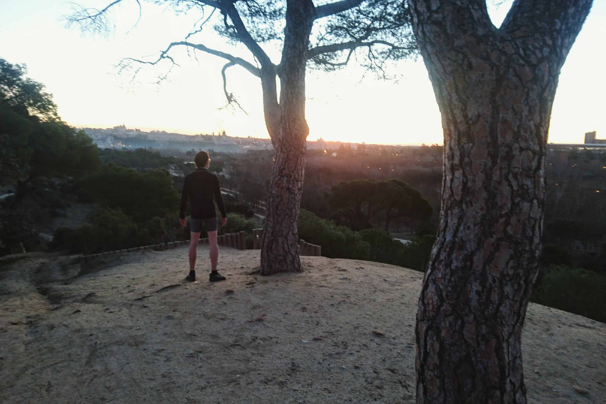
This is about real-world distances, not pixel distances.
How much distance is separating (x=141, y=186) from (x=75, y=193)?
10204 mm

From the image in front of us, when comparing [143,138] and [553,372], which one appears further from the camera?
[143,138]

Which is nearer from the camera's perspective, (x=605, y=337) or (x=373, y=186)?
(x=605, y=337)

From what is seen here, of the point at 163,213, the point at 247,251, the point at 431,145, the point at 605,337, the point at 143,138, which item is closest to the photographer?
the point at 605,337

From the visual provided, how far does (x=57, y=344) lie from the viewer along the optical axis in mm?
3406

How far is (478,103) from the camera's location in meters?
1.81

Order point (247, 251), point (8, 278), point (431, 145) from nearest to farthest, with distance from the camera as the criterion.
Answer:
point (8, 278) → point (247, 251) → point (431, 145)

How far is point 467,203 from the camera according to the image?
185 cm

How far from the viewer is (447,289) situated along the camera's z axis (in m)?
1.90

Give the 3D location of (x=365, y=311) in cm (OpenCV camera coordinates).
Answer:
(61, 108, 419)

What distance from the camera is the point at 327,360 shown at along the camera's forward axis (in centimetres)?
309

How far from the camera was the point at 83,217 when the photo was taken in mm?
21453

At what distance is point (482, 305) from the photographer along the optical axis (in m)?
1.84

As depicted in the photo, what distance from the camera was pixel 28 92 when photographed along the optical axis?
13.0 m

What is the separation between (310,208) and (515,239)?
63.2ft

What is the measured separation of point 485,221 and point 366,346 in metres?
1.88

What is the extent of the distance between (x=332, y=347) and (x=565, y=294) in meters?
4.06

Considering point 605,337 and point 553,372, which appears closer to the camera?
point 553,372

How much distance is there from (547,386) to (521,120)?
2.00 meters

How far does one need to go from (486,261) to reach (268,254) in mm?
4121

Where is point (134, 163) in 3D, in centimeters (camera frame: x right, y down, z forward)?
(-1382, -321, 3497)

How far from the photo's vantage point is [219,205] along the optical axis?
213 inches

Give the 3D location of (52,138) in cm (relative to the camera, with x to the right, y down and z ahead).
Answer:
(-815, -207, 1380)
